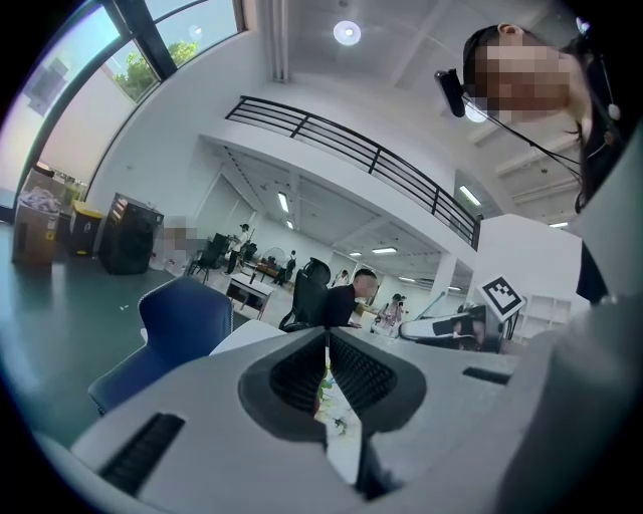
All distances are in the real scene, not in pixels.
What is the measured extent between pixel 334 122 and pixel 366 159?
94.9 cm

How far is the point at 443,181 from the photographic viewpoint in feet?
8.975

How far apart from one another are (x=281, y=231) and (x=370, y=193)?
3.699 m

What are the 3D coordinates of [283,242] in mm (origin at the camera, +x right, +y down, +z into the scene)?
(-1377, -474, 5242)

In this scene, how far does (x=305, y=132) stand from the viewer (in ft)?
7.557

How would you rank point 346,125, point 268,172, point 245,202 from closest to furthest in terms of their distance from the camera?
1. point 346,125
2. point 268,172
3. point 245,202

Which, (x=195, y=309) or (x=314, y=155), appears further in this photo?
(x=314, y=155)

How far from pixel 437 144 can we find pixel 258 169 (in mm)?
4361

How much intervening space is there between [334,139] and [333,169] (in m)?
0.829

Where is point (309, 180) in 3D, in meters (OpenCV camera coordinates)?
(-0.249, -1.470, 2.752)

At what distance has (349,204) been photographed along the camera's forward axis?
9.769ft

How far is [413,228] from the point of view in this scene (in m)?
2.367

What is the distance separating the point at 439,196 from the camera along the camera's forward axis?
8.579ft

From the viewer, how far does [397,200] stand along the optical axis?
2.280 meters

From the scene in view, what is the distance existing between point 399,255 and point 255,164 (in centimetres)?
454.6

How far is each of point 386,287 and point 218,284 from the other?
17.139ft

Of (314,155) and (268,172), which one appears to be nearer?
(314,155)

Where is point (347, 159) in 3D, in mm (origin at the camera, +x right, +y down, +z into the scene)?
(429, -1714, 2398)

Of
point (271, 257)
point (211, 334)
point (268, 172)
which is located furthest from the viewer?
point (271, 257)

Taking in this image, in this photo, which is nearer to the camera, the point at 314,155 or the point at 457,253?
the point at 314,155

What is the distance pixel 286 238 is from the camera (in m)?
5.234

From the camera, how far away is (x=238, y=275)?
2.095 m

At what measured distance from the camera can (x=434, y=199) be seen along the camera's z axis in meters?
2.595
